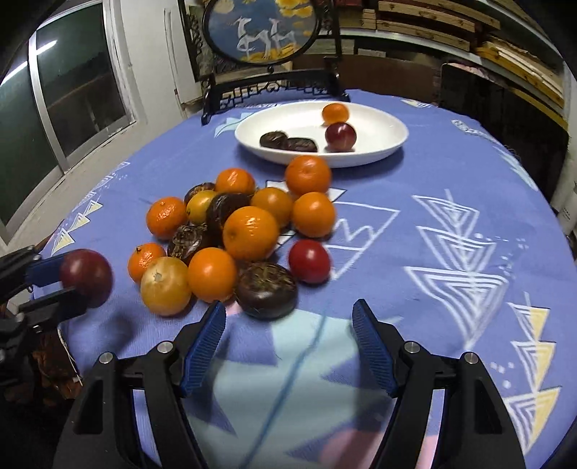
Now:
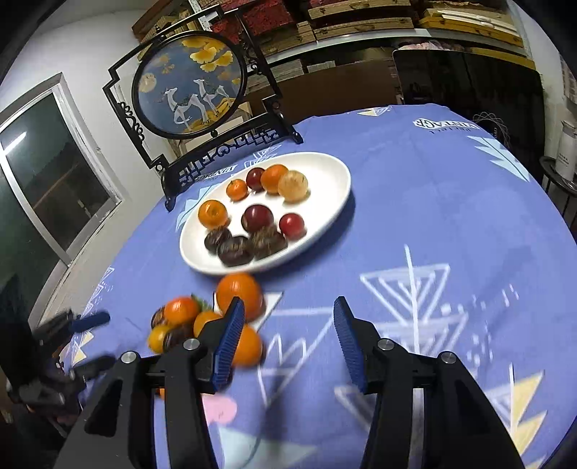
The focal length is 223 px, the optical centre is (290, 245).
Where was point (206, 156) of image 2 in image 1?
[254, 87]
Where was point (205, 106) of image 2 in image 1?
[271, 43]
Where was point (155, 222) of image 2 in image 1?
[186, 131]
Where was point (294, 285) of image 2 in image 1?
[355, 187]
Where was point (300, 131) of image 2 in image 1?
[349, 94]
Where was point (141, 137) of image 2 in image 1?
[199, 51]
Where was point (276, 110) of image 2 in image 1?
[333, 70]
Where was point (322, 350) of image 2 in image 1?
[388, 236]
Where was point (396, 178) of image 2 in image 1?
[436, 149]
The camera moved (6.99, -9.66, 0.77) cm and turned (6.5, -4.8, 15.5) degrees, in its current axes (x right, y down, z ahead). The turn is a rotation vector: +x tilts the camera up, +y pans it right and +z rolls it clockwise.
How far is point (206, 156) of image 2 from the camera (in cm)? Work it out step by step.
Match in image 1: (254, 87)
Lens distortion: too large to triangulate
Estimated depth ≈ 54.1 cm
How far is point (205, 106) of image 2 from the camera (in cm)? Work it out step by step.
Match in image 1: (271, 43)
Lens distortion: too large to triangulate
Estimated depth ≈ 45.4 cm
